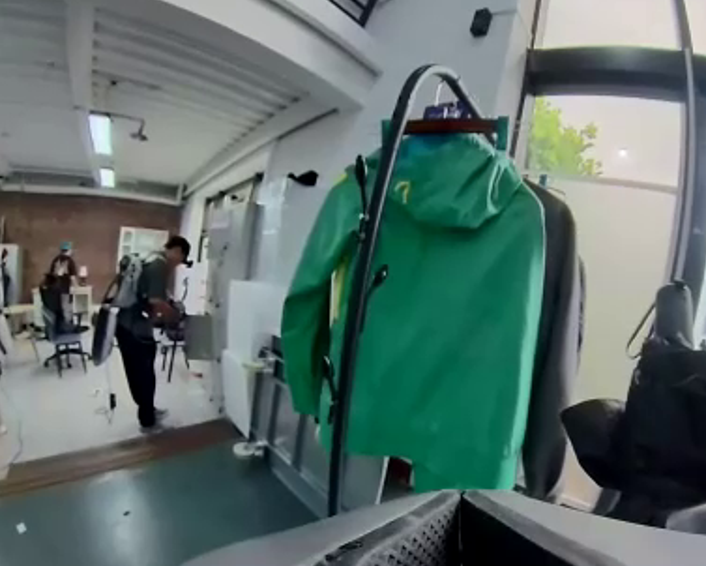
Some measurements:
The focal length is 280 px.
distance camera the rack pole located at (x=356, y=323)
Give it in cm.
About 44.0 centimetres
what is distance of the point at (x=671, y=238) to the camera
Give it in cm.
About 79.0 centimetres
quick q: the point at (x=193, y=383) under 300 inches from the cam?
Yes
